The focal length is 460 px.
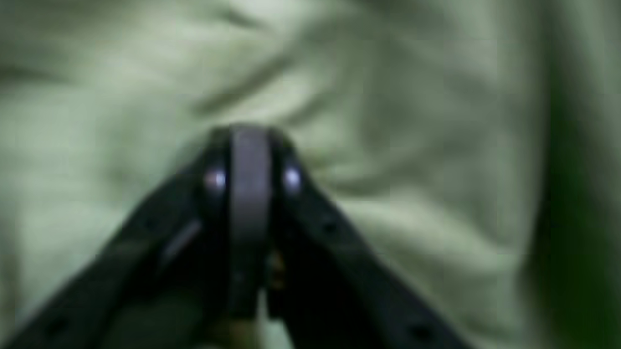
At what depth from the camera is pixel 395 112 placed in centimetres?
15.3

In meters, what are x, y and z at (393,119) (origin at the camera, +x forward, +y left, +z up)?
(0.153, -0.026, 0.018)

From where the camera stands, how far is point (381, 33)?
5.91 inches

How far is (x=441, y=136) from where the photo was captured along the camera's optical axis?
15.7 centimetres

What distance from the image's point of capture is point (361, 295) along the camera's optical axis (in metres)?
0.071

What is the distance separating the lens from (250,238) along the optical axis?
0.097 m

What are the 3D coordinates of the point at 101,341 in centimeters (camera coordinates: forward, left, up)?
(5.9, 2.9, -2.3)

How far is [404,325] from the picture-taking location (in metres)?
0.067

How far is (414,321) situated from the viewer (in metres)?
0.068

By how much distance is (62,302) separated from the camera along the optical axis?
62 mm

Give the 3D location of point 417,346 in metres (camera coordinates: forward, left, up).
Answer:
(0.063, -0.014, -0.023)

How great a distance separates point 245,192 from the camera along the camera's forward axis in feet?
0.317
